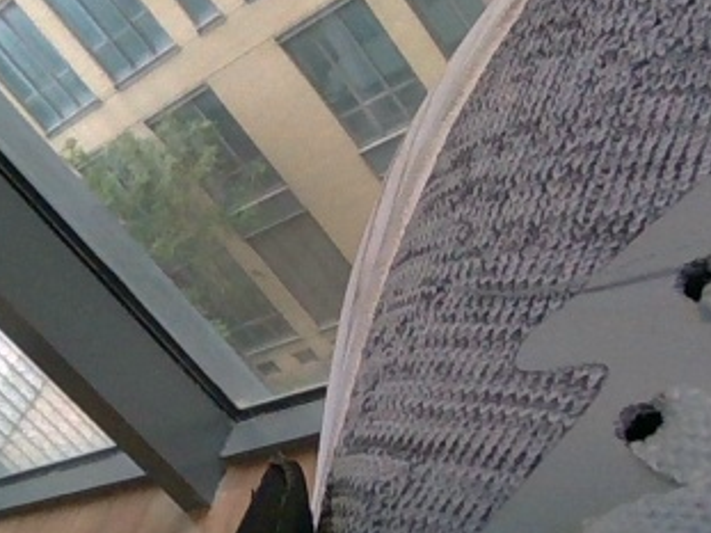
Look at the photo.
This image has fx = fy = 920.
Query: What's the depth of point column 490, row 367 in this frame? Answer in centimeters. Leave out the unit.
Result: 8.5
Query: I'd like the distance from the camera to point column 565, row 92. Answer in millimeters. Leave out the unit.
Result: 99
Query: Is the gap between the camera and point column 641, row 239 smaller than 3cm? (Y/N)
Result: N
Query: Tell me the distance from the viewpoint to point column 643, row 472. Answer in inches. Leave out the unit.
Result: 2.8
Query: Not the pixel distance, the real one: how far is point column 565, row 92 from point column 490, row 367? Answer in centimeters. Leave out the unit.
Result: 3.2
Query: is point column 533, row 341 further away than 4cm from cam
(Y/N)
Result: Y
